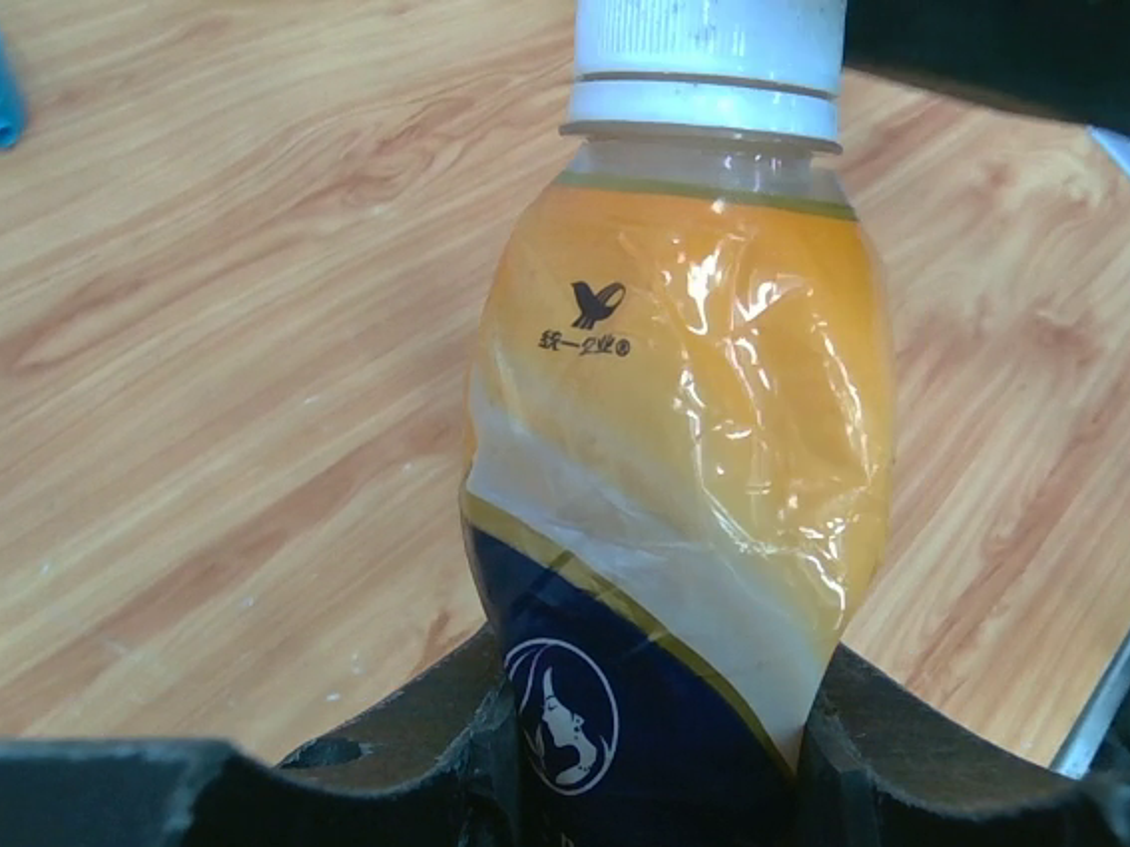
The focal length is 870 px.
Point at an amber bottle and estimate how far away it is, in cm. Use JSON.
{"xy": [686, 401], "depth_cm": 7.8}
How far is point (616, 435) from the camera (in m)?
0.079
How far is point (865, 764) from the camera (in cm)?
7.3
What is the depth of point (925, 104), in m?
0.492
